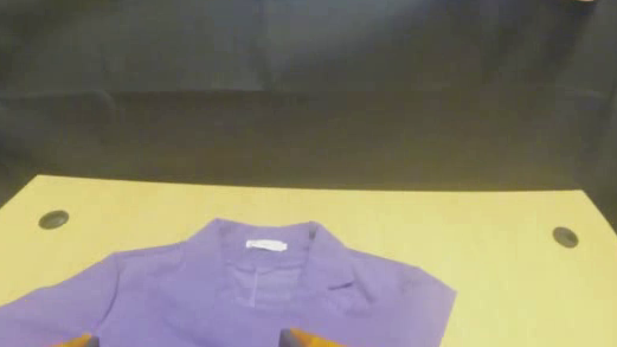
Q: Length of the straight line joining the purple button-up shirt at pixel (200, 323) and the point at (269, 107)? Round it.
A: 36 cm.
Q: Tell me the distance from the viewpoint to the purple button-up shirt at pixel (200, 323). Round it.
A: 37 cm.
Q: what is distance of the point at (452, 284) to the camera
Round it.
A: 43 cm.
